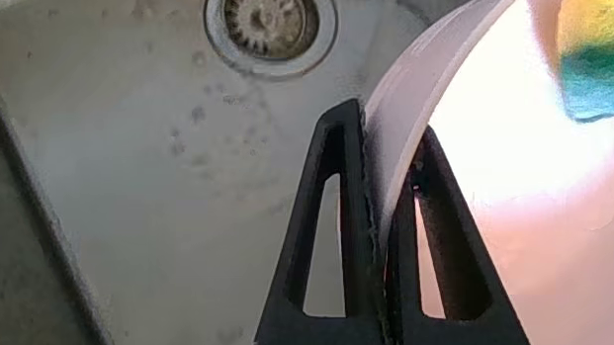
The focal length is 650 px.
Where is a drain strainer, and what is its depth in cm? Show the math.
Pixel: (269, 4)
Edge pixels: (206, 17), (335, 17)
Size in pixels = 335 - 206 = 129 px
True size ≈ 10.9 cm
Depth = focal length · true size / size in pixels = 650 · 10.9 / 129 = 54.9 cm
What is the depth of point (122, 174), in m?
0.499
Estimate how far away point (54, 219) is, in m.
0.477
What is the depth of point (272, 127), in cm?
53.0
